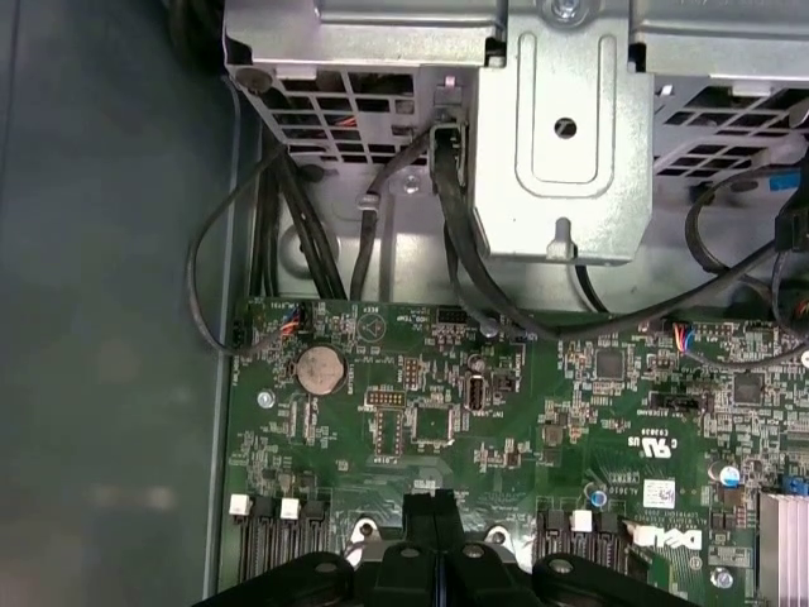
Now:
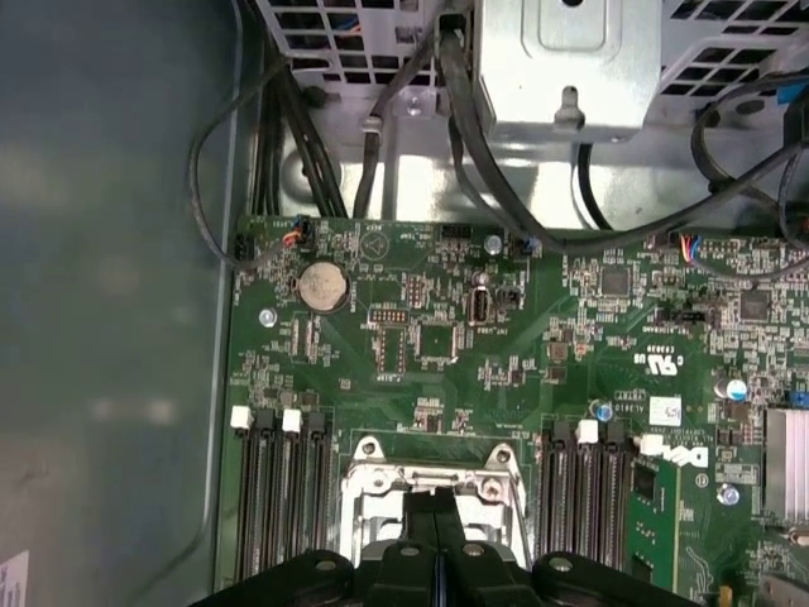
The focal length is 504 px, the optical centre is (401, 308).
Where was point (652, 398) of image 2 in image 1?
[646, 481]
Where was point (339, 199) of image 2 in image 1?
[336, 275]
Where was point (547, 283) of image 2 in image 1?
[543, 366]
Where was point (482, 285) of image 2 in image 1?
[477, 373]
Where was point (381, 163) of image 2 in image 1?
[378, 239]
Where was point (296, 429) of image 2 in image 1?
[294, 516]
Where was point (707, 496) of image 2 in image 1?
[700, 578]
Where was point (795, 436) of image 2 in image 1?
[788, 522]
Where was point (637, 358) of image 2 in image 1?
[632, 441]
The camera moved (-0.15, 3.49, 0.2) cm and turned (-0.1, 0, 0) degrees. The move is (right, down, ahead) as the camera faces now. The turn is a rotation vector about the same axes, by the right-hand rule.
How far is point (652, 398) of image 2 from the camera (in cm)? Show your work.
In image 1: (646, 481)
Lens distortion: small
Corrected for the turn = (646, 481) rotated by (0.1, 0, 0) degrees = (646, 480)
Disparity in y = 480 - 398 = 82 px
Pixels from centre = 480 - 308 = 172 px
Depth = (focal length * move down - pixels from centre * move ahead) / disparity = (504 * 3.49 - 172 * 0.2) / 82 = (1758.96 - 34.4) / 82 = 1724.56 / 82 = 21.0 cm
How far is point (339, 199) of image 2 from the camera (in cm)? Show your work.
In image 1: (336, 275)
Lens distortion: small
Corrected for the turn = (336, 275) rotated by (0.1, 0, 0) degrees = (336, 274)
Disparity in y = 274 - 199 = 75 px
Pixels from centre = 274 - 308 = -34 px
Depth = (focal length * move down - pixels from centre * move ahead) / disparity = (504 * 3.49 - (-34) * 0.2) / 75 = (1758.96 - (-6.8)) / 75 = 1765.76 / 75 = 23.5 cm
